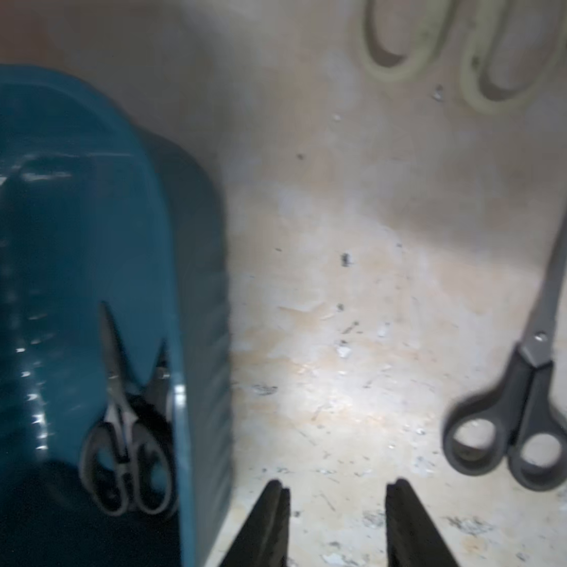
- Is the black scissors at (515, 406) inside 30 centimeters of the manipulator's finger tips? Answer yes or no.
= yes
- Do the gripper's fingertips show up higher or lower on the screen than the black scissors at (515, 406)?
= lower
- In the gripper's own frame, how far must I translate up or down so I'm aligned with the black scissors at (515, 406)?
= down 3.1 centimeters
